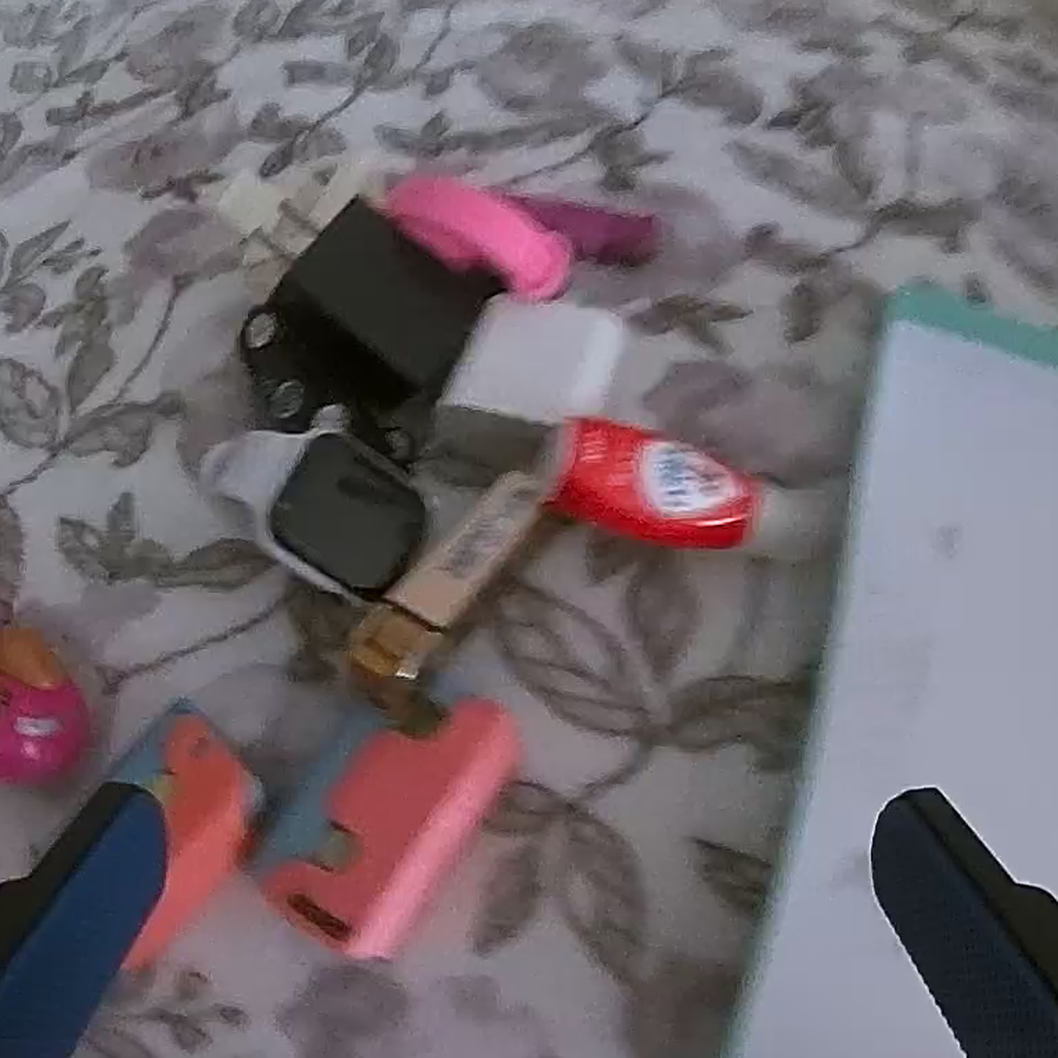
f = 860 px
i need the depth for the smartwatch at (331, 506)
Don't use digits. one hundred ninety-seven millimetres
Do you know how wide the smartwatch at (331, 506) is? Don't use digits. thirty-four millimetres
